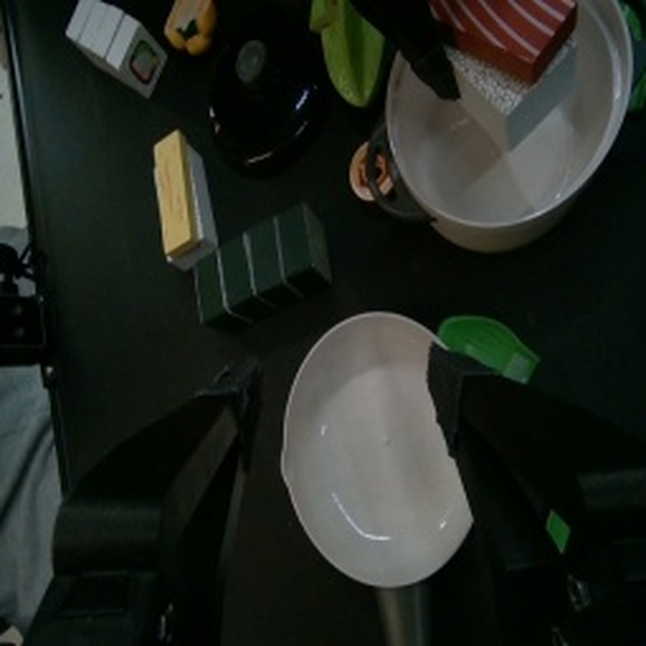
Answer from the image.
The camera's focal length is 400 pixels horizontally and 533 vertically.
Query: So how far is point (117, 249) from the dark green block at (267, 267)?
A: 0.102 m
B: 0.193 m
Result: B
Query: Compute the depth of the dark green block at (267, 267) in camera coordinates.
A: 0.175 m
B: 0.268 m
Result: B
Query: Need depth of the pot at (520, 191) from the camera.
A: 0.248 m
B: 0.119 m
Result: A
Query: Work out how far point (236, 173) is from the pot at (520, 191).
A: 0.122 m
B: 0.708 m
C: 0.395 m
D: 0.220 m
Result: D
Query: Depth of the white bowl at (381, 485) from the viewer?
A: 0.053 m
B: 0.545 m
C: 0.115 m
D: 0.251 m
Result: D
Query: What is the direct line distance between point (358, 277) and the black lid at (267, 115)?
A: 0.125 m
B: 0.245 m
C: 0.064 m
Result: A
